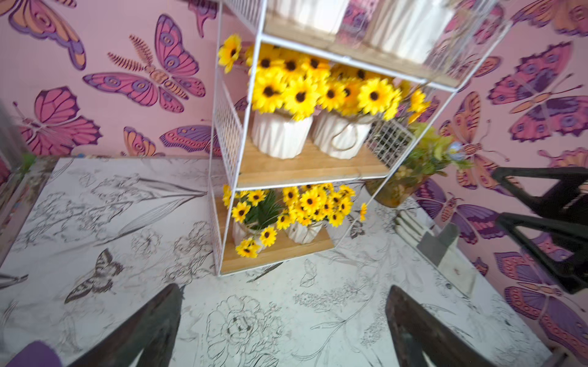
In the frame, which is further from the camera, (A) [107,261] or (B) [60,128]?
(B) [60,128]

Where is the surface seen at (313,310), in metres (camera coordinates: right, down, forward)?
(0.060, 0.252, 0.424)

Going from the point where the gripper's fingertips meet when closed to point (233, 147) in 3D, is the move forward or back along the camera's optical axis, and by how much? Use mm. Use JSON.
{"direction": "forward", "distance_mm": 174}

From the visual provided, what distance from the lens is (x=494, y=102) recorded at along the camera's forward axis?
0.633 metres

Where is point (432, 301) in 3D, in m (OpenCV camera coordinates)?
(0.371, 0.286, 0.515)

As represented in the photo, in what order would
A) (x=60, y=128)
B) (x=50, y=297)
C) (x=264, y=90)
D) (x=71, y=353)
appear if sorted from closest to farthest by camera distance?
(x=264, y=90) < (x=71, y=353) < (x=50, y=297) < (x=60, y=128)

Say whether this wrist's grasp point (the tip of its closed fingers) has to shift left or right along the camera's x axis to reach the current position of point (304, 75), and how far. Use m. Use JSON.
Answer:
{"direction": "right", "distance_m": 0.021}

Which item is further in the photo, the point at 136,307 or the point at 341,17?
the point at 136,307

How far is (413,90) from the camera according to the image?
0.279 meters

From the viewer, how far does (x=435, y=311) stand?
498 mm

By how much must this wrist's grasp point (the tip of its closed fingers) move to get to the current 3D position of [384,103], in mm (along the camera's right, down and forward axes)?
(120, -137, 153)

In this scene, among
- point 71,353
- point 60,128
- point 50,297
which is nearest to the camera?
point 71,353

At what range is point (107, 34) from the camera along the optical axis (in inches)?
16.70

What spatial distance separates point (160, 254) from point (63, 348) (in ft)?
0.538

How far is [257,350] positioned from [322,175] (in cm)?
30.2

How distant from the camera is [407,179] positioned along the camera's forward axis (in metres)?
0.650

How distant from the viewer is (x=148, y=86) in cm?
50.8

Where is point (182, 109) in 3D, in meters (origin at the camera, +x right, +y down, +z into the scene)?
(-0.281, -0.180, 0.568)

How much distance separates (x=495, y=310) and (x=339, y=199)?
54.0cm

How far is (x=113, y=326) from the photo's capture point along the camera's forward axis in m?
0.325

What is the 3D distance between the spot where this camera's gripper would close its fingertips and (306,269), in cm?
41.6

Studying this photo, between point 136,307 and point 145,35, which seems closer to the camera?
point 136,307

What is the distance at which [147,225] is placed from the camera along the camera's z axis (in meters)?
0.452

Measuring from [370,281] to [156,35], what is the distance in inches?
28.53

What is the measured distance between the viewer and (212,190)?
21.41 inches

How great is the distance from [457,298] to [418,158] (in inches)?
14.26

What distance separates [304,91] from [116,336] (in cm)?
22.0
